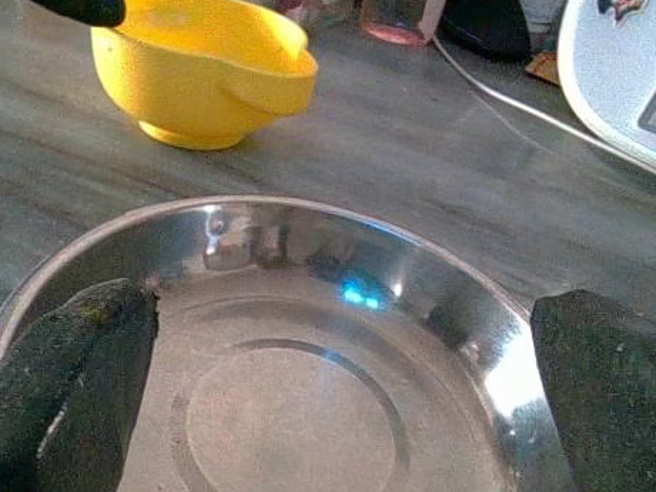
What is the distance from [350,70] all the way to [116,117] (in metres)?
0.21

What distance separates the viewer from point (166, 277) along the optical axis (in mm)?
187

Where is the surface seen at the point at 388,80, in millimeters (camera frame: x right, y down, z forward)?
(46, -128, 457)

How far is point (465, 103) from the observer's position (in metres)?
0.46

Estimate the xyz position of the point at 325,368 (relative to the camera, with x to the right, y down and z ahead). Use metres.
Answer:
(-0.001, 0.040, 0.188)

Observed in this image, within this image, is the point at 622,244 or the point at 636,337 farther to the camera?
the point at 622,244

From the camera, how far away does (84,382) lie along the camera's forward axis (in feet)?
0.21

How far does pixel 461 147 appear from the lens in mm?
388

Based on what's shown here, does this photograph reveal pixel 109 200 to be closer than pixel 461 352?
No

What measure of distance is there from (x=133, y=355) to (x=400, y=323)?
0.433 ft

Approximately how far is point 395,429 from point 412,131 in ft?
0.83

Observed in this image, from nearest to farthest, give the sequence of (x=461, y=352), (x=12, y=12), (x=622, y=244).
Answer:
(x=461, y=352), (x=622, y=244), (x=12, y=12)

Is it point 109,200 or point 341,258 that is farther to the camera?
point 109,200

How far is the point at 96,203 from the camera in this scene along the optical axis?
0.794ft

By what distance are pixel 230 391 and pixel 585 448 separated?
4.34 inches

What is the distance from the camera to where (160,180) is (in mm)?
268

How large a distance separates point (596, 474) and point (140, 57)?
0.23 m

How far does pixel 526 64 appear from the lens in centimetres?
58.0

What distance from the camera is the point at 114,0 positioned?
229 mm

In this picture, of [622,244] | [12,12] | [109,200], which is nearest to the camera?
[109,200]

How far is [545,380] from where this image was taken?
9.9 centimetres

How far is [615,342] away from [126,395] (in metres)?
0.07

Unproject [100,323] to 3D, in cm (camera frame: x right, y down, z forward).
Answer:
(-3.0, 1.0, 7.5)
